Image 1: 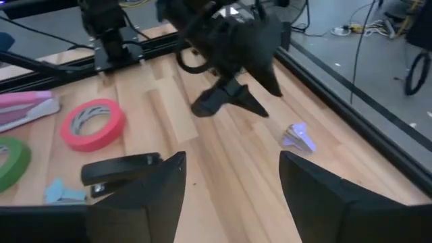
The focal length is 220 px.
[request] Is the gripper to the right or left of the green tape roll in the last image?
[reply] Right.
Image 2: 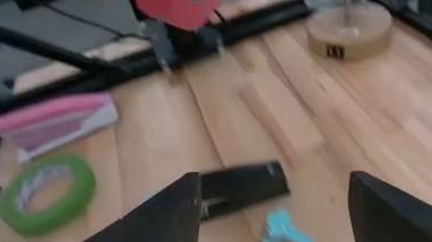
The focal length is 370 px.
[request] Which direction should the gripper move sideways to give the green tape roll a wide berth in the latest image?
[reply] Right.
